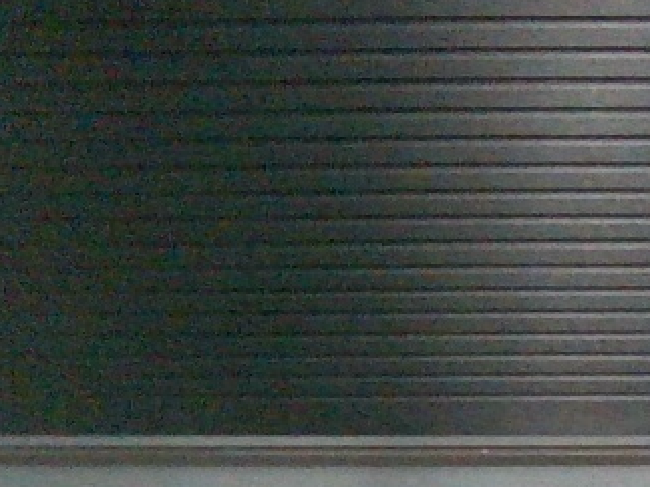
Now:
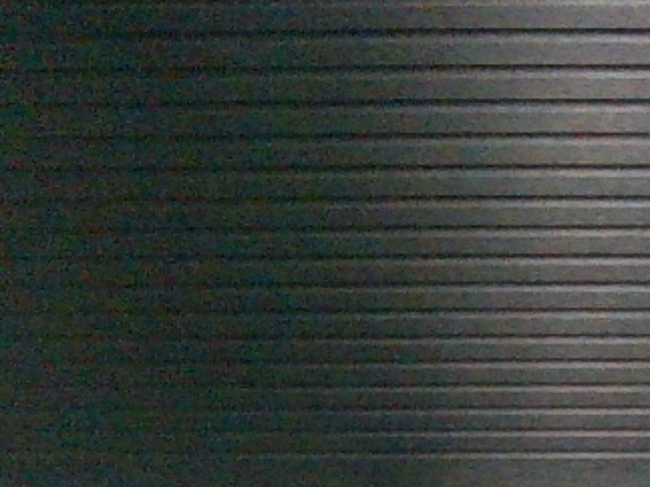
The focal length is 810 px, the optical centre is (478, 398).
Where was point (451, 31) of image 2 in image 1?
[454, 11]
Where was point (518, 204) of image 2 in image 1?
[513, 167]
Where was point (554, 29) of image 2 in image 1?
[545, 9]
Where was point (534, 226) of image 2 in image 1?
[527, 187]
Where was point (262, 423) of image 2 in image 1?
[282, 370]
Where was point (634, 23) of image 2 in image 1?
[616, 4]
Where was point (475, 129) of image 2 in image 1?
[475, 100]
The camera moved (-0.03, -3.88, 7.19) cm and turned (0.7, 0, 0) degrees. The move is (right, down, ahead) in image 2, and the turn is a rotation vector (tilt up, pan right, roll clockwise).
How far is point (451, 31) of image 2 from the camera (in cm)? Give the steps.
Same point in image 1: (454, 11)
Lens distortion: small
Corrected for the turn = (454, 11) rotated by (-0.7, 0, 0) degrees = (454, 23)
Shift in y = 23 - 31 = -8 px, too small to triangulate
Estimated depth ≈ 53.5 cm
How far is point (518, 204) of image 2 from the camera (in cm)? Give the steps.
Same point in image 1: (513, 167)
Lens distortion: small
Corrected for the turn = (513, 167) rotated by (-0.7, 0, 0) degrees = (513, 178)
Shift in y = 178 - 204 = -26 px
Pixels from centre = 178 - 398 = -220 px
Depth = (focal length · move down - pixels from centre · move ahead) / shift = (810 · (-3.88) - (-220) · 7.19) / (-26) = (-3142.8 - (-1581.8)) / (-26) = -1561 / (-26) = 60.0 cm
